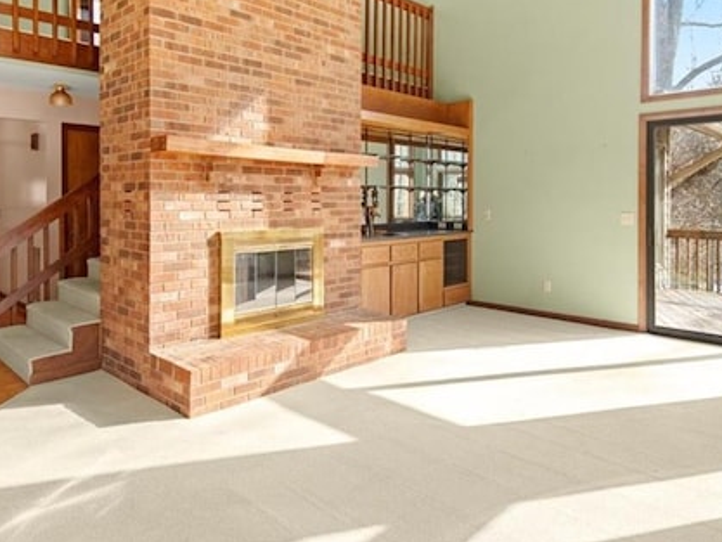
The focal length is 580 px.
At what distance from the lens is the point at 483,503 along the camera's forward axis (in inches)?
96.8

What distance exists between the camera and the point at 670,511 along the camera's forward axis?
243 centimetres

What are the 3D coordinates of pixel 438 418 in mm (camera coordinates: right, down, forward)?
(443, 845, 3402)

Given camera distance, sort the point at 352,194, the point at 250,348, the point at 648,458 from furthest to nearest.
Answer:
the point at 352,194 > the point at 250,348 > the point at 648,458

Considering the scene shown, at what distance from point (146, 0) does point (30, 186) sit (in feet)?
13.8

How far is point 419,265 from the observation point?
6391mm

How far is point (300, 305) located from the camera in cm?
448

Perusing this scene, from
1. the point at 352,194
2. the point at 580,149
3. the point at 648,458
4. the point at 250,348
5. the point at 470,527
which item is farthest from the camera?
the point at 580,149

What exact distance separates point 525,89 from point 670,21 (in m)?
1.47

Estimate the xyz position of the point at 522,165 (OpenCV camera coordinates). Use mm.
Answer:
(1783, -1180, 6555)

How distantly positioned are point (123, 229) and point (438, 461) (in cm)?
248

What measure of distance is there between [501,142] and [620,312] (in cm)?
226

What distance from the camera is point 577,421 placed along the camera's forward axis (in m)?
3.39

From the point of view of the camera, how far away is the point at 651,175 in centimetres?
560

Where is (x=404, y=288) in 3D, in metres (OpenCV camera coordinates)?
(0.45, 0.18, 6.20)

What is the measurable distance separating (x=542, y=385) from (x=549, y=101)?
349 centimetres

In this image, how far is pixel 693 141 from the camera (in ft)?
17.8

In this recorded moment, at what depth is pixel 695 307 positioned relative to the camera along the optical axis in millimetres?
5558

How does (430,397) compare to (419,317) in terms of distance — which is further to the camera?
(419,317)

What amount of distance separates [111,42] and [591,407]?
3.91 meters

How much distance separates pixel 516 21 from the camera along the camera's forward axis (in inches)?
254

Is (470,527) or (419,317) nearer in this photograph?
(470,527)
